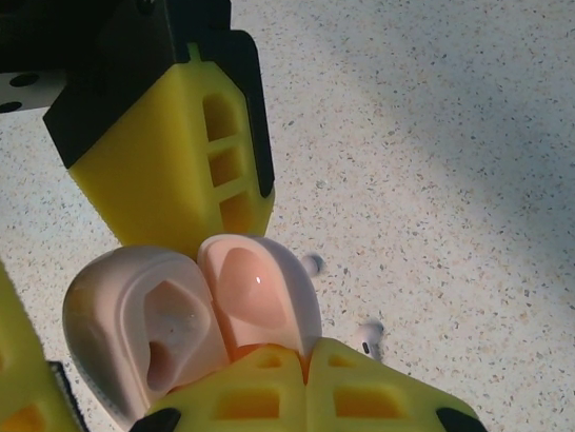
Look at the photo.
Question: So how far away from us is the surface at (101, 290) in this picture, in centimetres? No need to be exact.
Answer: 8 cm from the camera.

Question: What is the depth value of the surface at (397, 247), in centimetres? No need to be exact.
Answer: It's about 30 cm away.

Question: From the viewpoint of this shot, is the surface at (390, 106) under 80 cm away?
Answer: yes

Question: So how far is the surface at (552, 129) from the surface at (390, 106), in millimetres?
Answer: Best guess: 123 mm.

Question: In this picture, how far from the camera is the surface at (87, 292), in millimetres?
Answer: Estimated at 81 mm.

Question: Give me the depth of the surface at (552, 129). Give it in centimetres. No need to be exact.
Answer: About 30 cm from the camera.

